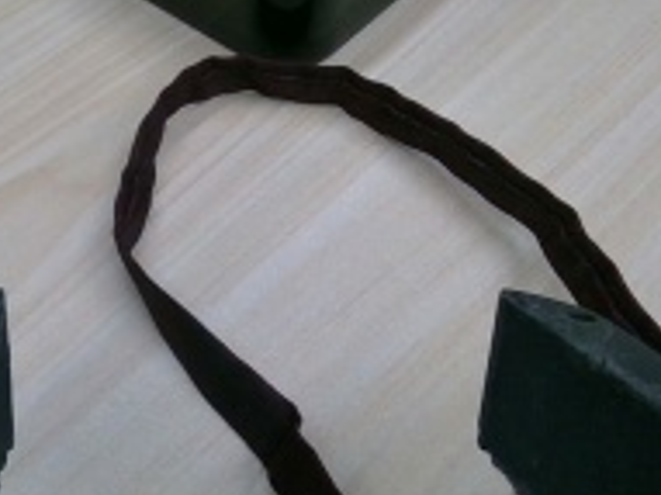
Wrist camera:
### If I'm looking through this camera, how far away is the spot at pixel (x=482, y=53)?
245 mm

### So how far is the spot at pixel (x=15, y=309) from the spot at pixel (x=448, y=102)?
137 mm

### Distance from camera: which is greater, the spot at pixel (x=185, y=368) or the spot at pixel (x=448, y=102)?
the spot at pixel (x=448, y=102)

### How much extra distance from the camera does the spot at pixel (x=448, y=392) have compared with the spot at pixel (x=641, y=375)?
98 mm

